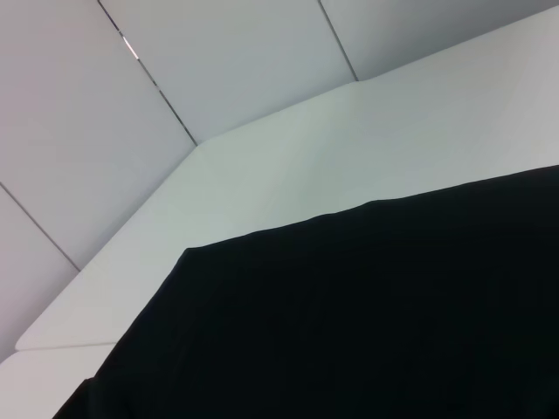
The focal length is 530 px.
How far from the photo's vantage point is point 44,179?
2.907 feet

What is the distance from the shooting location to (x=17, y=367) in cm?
70.6

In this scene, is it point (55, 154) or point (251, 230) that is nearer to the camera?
point (251, 230)

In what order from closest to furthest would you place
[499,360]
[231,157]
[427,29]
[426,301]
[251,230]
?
1. [499,360]
2. [426,301]
3. [251,230]
4. [427,29]
5. [231,157]

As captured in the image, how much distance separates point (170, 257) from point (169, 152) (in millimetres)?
419

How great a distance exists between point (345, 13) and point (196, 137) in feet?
1.43

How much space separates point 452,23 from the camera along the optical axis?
2.670 ft

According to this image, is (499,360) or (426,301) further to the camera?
(426,301)

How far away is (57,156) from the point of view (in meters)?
0.91

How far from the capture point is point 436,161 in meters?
0.57

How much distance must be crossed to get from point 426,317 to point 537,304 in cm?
7.2

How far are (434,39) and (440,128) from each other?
0.28 meters

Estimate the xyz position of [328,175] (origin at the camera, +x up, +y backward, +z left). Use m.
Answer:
(0.045, -0.680, -0.057)

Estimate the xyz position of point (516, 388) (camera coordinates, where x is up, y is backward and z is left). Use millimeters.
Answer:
(-101, -303, -132)

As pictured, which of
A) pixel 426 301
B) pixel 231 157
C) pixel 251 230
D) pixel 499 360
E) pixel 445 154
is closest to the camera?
pixel 499 360

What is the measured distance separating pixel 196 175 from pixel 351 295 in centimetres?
61.9

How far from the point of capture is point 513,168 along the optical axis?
1.597 feet

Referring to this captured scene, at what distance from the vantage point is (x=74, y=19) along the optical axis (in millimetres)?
964

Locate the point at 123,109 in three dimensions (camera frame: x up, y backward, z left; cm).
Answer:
(19.5, -102.4, 31.0)

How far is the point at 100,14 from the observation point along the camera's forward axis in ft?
3.30

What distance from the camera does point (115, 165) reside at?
99.7 cm

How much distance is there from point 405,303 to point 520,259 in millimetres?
84

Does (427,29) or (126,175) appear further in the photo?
(126,175)
